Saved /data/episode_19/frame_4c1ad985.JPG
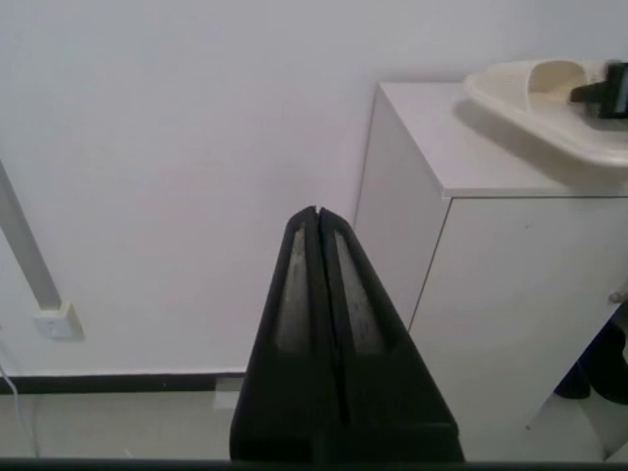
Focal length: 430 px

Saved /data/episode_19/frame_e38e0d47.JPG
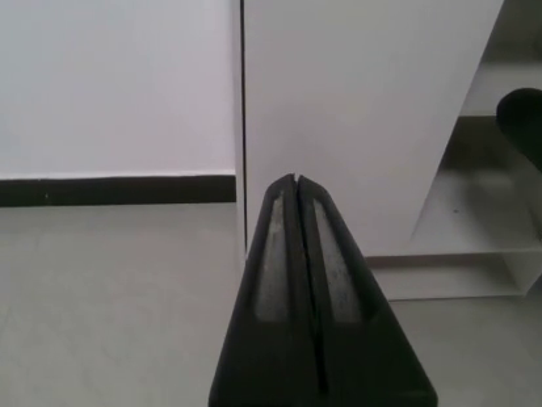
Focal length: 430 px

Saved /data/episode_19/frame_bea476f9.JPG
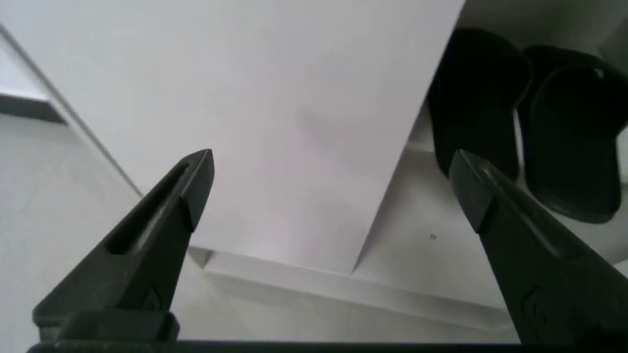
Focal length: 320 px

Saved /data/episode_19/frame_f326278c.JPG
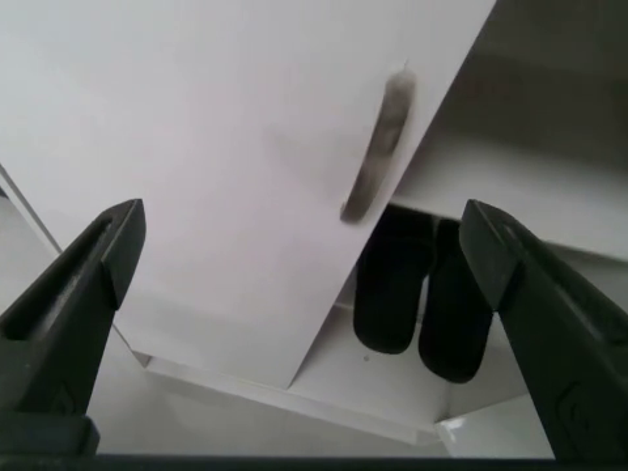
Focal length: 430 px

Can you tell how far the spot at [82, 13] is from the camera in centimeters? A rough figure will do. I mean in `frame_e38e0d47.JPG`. 60
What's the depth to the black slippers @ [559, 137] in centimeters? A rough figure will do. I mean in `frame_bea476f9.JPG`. 28
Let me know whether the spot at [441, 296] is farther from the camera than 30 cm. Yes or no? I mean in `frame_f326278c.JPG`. yes
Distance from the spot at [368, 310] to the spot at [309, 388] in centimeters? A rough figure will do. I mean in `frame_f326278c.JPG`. 21
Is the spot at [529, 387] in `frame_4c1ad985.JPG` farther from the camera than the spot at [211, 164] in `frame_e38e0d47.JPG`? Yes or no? no
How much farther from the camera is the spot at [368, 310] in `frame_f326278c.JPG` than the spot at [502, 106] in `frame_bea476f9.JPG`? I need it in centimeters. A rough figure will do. 22
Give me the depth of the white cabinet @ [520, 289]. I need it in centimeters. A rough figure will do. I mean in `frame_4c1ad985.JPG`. 47
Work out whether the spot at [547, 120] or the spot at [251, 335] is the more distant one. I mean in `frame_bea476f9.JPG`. spot at [251, 335]
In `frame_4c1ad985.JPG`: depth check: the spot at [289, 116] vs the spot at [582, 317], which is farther spot at [289, 116]
